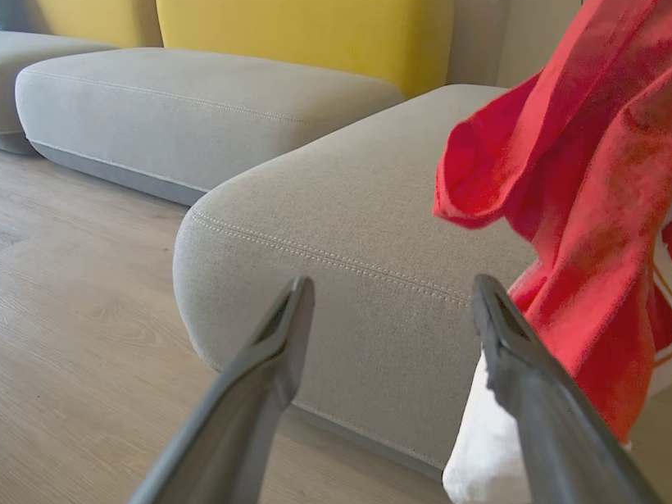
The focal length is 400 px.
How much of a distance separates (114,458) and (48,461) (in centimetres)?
8.8

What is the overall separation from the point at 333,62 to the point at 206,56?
0.37 metres

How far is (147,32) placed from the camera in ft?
5.35

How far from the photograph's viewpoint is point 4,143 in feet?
4.83

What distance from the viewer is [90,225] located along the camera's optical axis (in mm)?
1137

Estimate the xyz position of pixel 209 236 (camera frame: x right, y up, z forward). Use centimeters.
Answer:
(-14.4, 1.9, 49.2)

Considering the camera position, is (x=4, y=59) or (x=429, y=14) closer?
(x=429, y=14)

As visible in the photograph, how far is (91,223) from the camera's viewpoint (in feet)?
3.78

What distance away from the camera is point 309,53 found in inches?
50.90

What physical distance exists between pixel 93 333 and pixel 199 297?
0.42 metres

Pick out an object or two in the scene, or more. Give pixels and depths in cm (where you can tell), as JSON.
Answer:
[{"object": "grey seat", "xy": [359, 202], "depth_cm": 45.8}, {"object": "wooden floor", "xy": [7, 324], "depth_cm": 84.5}, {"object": "garment", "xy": [621, 161]}]

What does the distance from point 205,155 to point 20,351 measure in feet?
1.69

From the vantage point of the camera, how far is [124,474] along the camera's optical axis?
593 millimetres

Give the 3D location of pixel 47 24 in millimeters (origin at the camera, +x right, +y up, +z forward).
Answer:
(-1241, 986, 1865)

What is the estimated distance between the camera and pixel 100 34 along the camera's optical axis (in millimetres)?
1727

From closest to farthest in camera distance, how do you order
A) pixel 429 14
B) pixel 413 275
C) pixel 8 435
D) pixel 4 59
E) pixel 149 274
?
1. pixel 413 275
2. pixel 8 435
3. pixel 149 274
4. pixel 429 14
5. pixel 4 59

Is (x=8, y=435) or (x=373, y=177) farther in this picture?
(x=8, y=435)

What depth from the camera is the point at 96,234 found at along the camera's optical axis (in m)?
1.10
